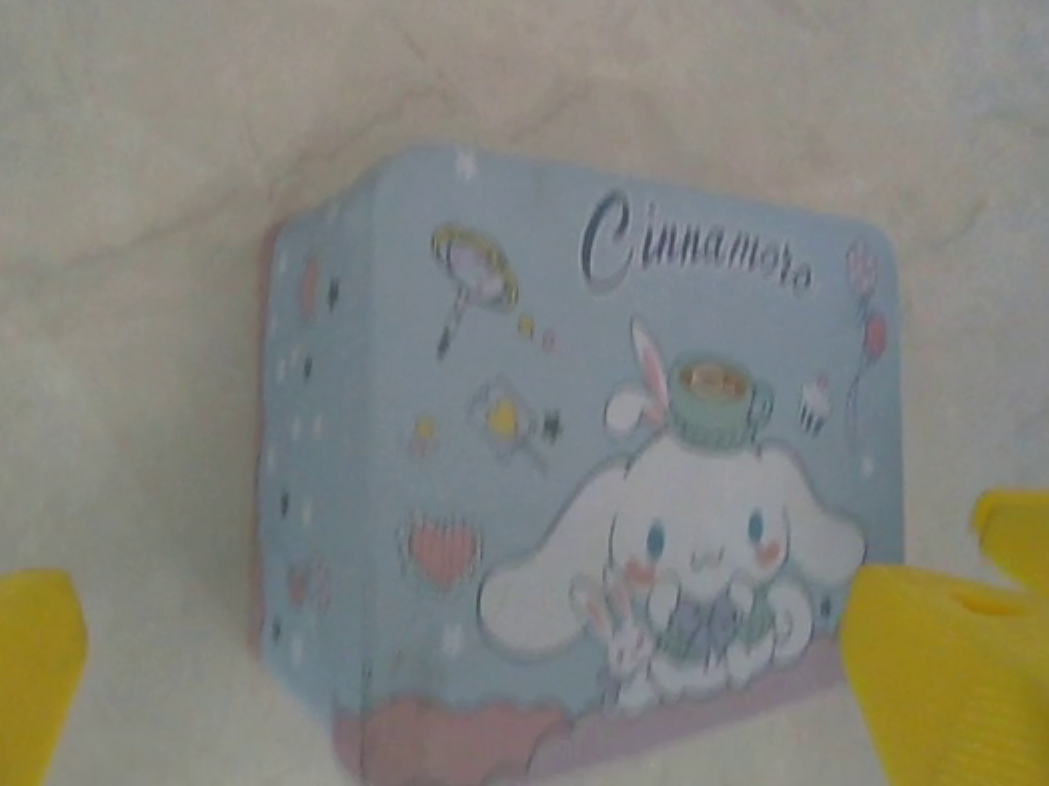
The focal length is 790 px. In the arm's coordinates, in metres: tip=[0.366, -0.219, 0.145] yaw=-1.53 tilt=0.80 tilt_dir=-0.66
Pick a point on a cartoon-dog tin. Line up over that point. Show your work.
Cartoon-dog tin: at (579, 475)
Where the gripper would land: (183, 508)
Error right in the picture ≈ 0.061 m
Error up in the picture ≈ 0.010 m
Picture right, in the arm's axes = (cos(yaw), sin(yaw)) = (cos(-1.53), sin(-1.53)) = (0.041, -0.999)
Picture up, in the arm's axes = (-sin(yaw), cos(yaw)) = (0.999, 0.041)
Move = error right * picture right + error up * picture up = 0.061 * (0.041, -0.999) + 0.010 * (0.999, 0.041) = (0.012, -0.061) m
Target = tip + move = (0.366, -0.219) + (0.012, -0.061) = (0.378, -0.280) m
Length of the move = sqrt(0.012^2 + (-0.061)^2) = 0.062 m
Lined up before the move (within 0.02 m)? 0.062 >= 0.02, so no
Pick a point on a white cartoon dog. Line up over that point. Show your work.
White cartoon dog: at (699, 529)
Where the gripper would land: (183, 508)
Error right in the picture ≈ 0.099 m
Error up in the picture ≈ -0.005 m
Picture right, in the arm's axes = (cos(yaw), sin(yaw)) = (cos(-1.53), sin(-1.53)) = (0.041, -0.999)
Picture up, in the arm's axes = (-sin(yaw), cos(yaw)) = (0.999, 0.041)
Move = error right * picture right + error up * picture up = 0.099 * (0.041, -0.999) + (-0.005) * (0.999, 0.041) = (-0.001, -0.099) m
Target = tip + move = (0.366, -0.219) + (-0.001, -0.099) = (0.365, -0.318) m
Length of the move = sqrt((-0.001)^2 + (-0.099)^2) = 0.099 m
Lined up before the move (within 0.02 m)? 0.099 >= 0.02, so no
